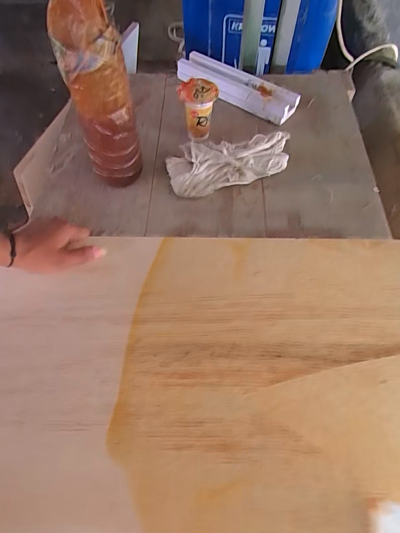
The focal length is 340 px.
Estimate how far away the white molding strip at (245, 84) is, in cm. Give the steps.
Opposite edges: (177, 62), (294, 112)
Physical size ≈ 26.9 cm
Size in pixels = √((294 − 177)² + (112 − 62)²) = 127 px
Distance = focal length × physical size ÷ size in pixels = 340 × 26.9 ÷ 127 = 72.0 cm
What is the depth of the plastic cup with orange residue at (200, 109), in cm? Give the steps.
Opposite edges: (191, 78), (207, 138)
Physical size ≈ 11.6 cm
Size in pixels = √((207 − 191)² + (138 − 78)²) = 62 px
Distance = focal length × physical size ÷ size in pixels = 340 × 11.6 ÷ 62 = 63.6 cm
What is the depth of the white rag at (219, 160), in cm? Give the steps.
Opposite edges: (167, 172), (288, 158)
Physical size ≈ 21.3 cm
Size in pixels = √((288 − 167)² + (172 − 158)²) = 122 px
Distance = focal length × physical size ÷ size in pixels = 340 × 21.3 ÷ 122 = 59.4 cm
